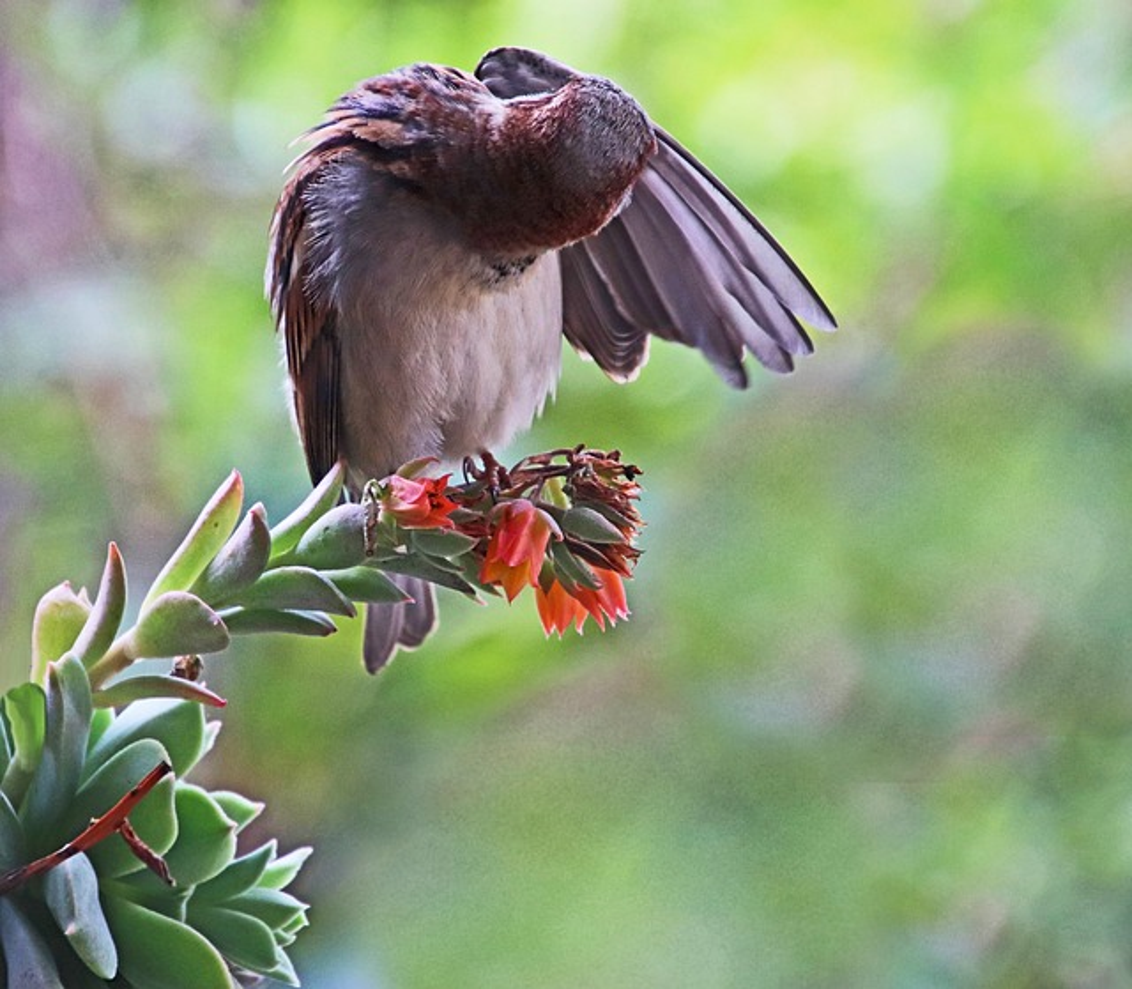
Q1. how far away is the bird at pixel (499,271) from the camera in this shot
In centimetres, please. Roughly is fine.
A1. 43 cm or so.

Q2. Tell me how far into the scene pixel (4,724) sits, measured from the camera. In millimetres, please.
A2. That's 315 mm.

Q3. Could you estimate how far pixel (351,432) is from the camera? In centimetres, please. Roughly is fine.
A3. Maybe 46 cm.

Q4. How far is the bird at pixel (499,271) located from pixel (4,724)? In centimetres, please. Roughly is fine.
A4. About 15 cm.

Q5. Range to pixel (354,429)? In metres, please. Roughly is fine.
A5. Maybe 0.46 m.

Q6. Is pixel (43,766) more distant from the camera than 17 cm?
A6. yes

